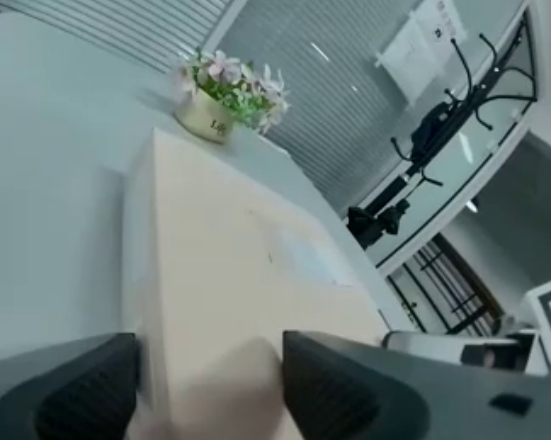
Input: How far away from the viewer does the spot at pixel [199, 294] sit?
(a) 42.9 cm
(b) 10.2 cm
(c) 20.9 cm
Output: (b) 10.2 cm
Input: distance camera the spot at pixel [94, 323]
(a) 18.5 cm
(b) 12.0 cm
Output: (b) 12.0 cm
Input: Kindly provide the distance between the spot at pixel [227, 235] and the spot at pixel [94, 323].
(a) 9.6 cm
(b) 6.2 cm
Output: (a) 9.6 cm
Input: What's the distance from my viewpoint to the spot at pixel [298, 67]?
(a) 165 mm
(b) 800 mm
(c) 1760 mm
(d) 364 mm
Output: (b) 800 mm
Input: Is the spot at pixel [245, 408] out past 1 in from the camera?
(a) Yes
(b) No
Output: (a) Yes
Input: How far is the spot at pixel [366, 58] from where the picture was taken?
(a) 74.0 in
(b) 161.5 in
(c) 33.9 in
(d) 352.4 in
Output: (c) 33.9 in
